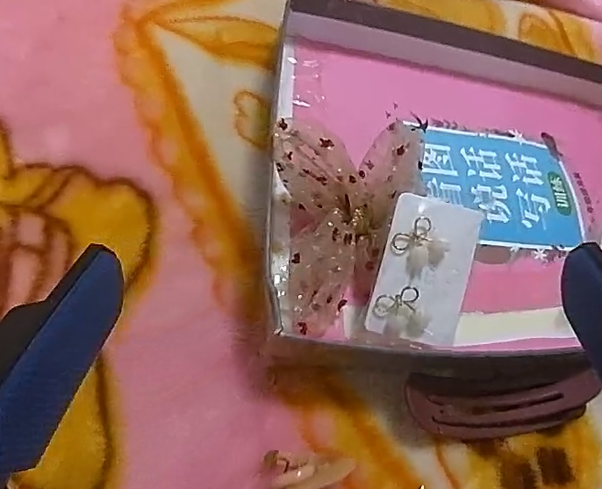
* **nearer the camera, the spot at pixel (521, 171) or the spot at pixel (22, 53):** The spot at pixel (22, 53)
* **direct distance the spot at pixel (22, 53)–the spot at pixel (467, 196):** 27.5 cm
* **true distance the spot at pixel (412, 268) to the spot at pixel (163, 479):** 13.8 cm
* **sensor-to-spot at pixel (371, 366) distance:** 22.8 cm
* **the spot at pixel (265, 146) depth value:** 29.2 cm
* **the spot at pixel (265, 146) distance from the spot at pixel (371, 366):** 13.4 cm
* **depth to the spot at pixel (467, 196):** 30.5 cm
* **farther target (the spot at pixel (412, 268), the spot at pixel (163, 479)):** The spot at pixel (412, 268)
